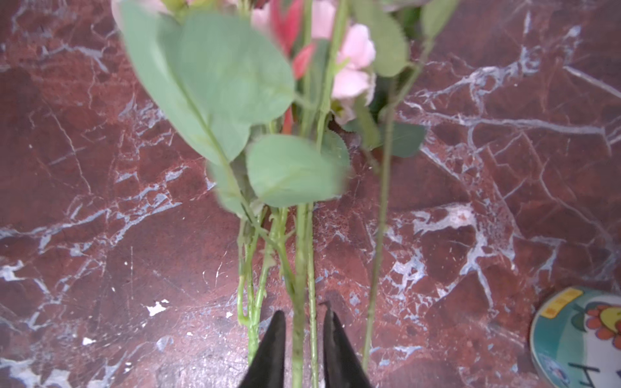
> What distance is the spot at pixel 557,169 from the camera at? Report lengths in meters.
0.181 meters from the camera.
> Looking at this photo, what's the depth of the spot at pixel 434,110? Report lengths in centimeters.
Approximately 17.9 centimeters.
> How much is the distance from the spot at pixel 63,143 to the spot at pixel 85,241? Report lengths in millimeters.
Close to 71 millimeters.
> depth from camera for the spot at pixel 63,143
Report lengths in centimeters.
Looks like 16.3 centimeters.
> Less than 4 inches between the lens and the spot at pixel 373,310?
No
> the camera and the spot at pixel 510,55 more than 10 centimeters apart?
Yes
